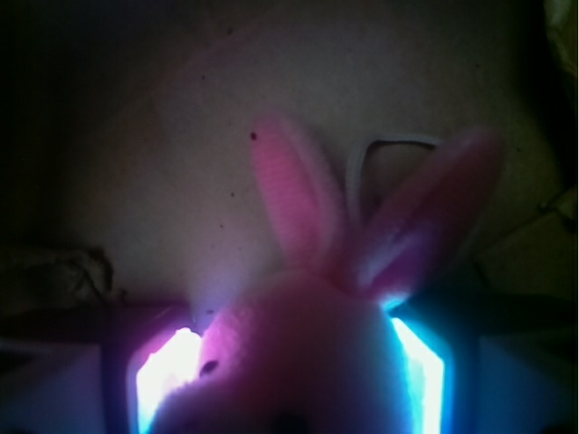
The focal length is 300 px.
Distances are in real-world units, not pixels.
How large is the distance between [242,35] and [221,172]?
3.4 centimetres

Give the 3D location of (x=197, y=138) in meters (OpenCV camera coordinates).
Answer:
(-0.019, -0.020, 0.071)

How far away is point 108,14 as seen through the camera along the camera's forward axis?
0.235 feet

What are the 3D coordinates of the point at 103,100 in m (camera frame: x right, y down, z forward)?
(-0.045, -0.031, 0.075)

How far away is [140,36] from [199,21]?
16 mm

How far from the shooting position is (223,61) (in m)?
0.073

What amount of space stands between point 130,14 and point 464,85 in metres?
0.086

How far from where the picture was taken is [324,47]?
0.070 meters

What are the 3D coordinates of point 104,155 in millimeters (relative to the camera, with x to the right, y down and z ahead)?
(-45, -17, 77)

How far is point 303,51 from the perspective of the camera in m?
0.071

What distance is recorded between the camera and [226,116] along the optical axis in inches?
2.81

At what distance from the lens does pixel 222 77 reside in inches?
2.86

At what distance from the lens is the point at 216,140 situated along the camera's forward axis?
7.1 centimetres

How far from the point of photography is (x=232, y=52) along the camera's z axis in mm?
72

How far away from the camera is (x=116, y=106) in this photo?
7.5cm

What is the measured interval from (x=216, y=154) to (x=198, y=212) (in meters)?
0.015

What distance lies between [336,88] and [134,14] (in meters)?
0.055
